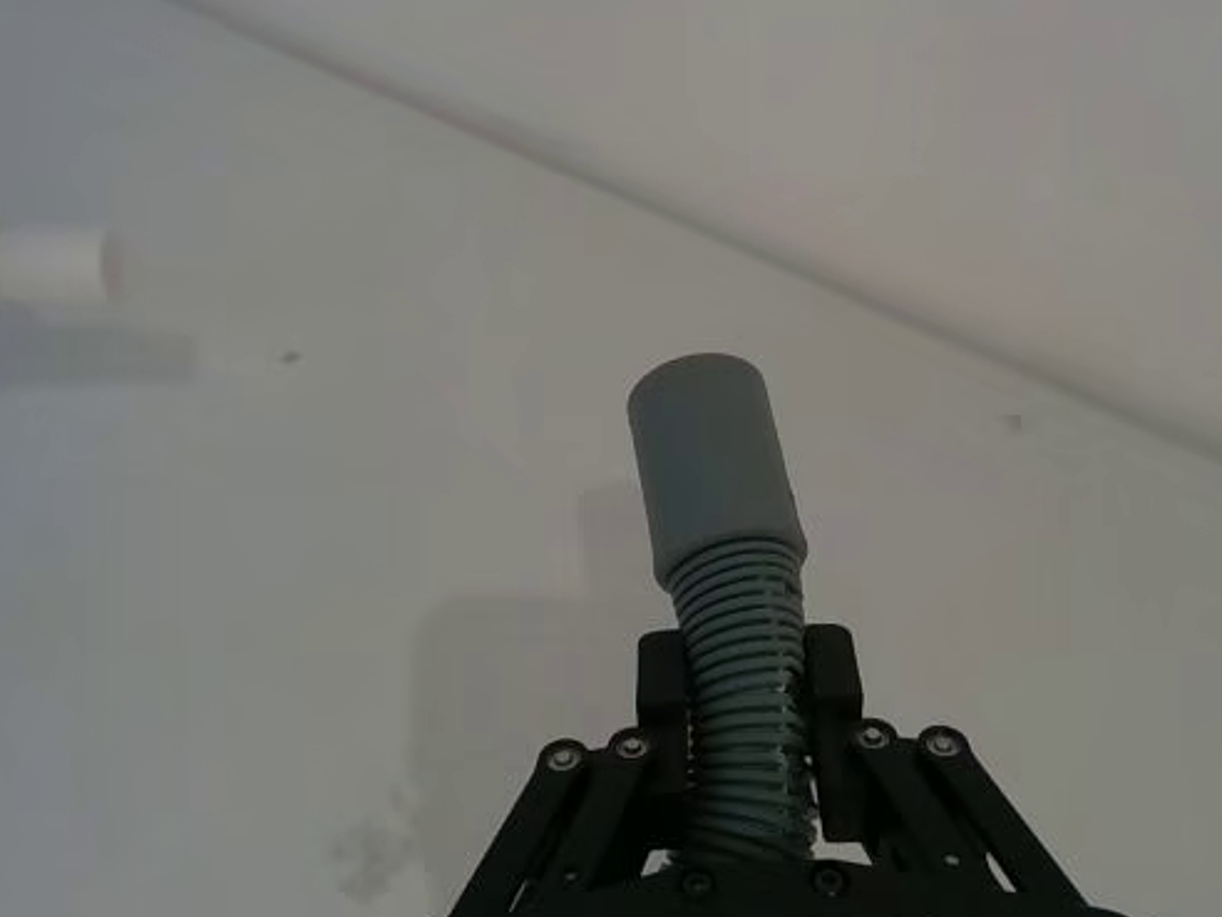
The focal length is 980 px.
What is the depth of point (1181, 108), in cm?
32.5
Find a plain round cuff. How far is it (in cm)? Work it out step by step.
Position in the image: (711, 458)
Endpoints: (640, 480), (777, 447)
Size in pixels = sqrt((777 - 640)**2 + (480 - 447)**2) = 141 px
True size ~ 2.5 cm
Distance = focal length * true size / size in pixels = 980 * 2.5 / 141 = 17.4 cm
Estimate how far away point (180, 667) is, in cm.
24.5
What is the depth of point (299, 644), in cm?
25.4
